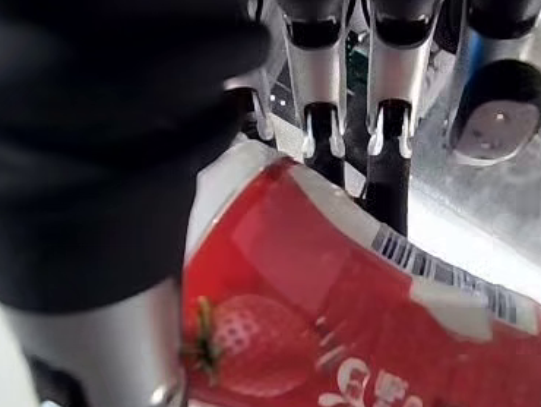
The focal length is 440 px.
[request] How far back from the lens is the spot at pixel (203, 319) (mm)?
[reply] The spot at pixel (203, 319) sits about 95 mm away.
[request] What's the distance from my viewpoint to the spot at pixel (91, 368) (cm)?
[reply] Somewhere near 7.3 cm.
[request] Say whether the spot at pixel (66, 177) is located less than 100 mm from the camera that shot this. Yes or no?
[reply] yes
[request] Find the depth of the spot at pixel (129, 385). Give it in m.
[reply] About 0.077 m.
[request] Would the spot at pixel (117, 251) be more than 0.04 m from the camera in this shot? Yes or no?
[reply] yes
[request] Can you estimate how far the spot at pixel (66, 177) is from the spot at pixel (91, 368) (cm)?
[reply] They're about 3.4 cm apart.
